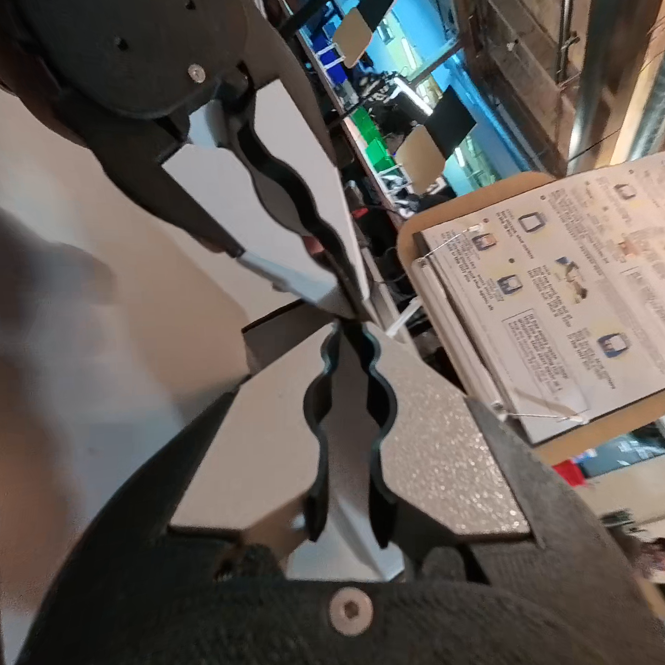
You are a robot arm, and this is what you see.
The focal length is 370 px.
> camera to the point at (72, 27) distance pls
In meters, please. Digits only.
0.126
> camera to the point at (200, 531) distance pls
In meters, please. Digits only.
0.063
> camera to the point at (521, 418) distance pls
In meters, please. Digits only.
0.384
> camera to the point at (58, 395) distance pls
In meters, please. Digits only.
0.179
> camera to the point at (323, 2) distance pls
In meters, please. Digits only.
1.460
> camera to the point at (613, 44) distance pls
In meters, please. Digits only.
2.845
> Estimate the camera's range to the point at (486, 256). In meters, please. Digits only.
0.449
